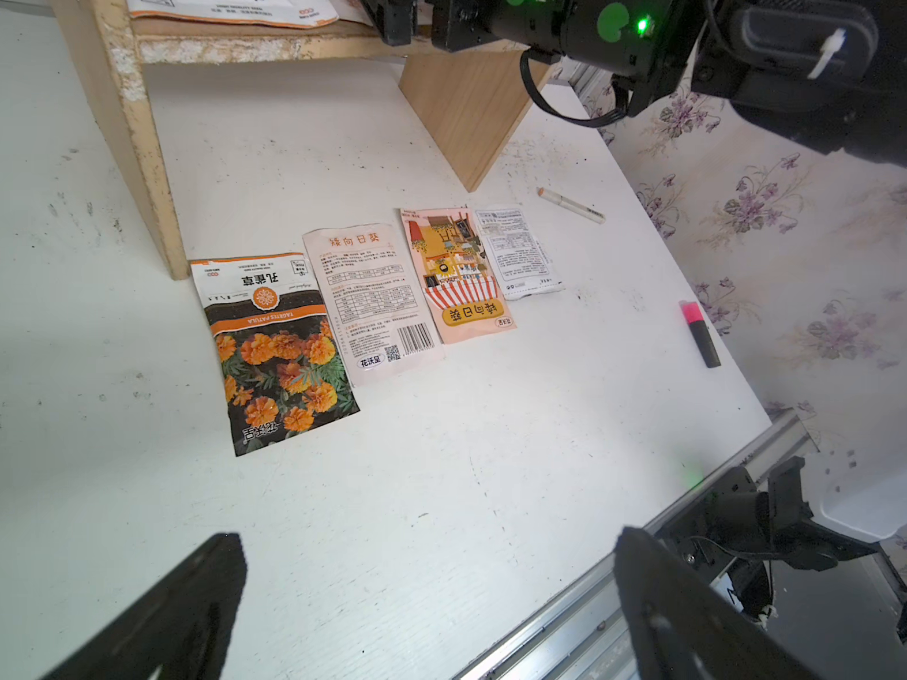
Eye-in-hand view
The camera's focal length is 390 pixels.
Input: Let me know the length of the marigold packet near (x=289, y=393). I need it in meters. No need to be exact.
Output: I'd put the marigold packet near (x=289, y=393) at 0.17m.
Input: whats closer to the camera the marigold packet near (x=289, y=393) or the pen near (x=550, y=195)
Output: That would be the marigold packet.
